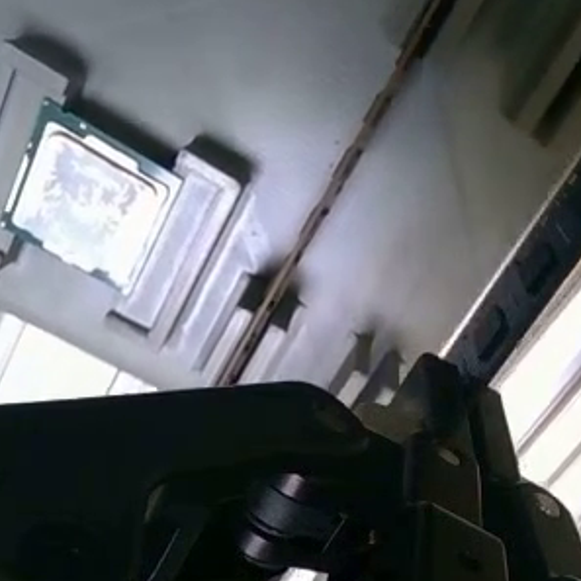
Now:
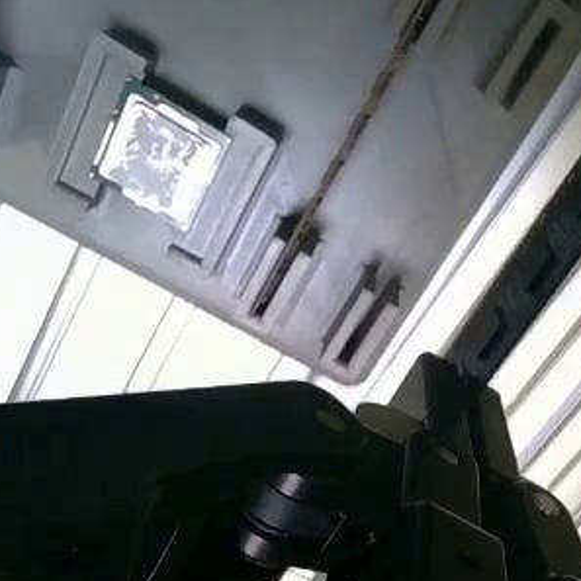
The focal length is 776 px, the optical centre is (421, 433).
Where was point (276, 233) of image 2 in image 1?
[243, 299]
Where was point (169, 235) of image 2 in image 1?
[106, 299]
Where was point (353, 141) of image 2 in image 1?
[340, 183]
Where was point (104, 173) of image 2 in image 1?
[19, 222]
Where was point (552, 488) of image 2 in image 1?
out of view
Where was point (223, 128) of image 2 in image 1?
[171, 166]
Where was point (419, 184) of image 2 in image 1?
[426, 235]
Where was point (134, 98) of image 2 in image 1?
[52, 128]
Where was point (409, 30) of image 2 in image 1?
[415, 40]
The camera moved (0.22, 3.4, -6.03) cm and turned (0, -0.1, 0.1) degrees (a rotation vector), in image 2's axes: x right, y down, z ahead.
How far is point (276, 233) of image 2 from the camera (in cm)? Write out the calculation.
Same point in image 1: (243, 299)
Lens distortion: small
Without the rotation = (243, 299) rotated by (0, 0.1, -0.1) degrees = (244, 299)
Disparity in y = 299 − 233 = 66 px
Pixels from centre = 299 − 433 = -134 px
Depth = (focal length × move down − pixels from centre × move ahead) / disparity = (776 × 3.4 − (-134) × (-6.03)) / 66 = (2638.4 − 808.02) / 66 = 1830.38 / 66 = 27.7 cm
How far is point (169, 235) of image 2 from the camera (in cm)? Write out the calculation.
Same point in image 1: (106, 299)
Lens distortion: small
Without the rotation = (106, 299) rotated by (0, 0.1, -0.1) degrees = (107, 300)
Disparity in y = 300 − 235 = 65 px
Pixels from centre = 300 − 433 = -133 px
Depth = (focal length × move down − pixels from centre × move ahead) / disparity = (776 × 3.4 − (-133) × (-6.03)) / 65 = (2638.4 − 801.99) / 65 = 1836.41 / 65 = 28.3 cm
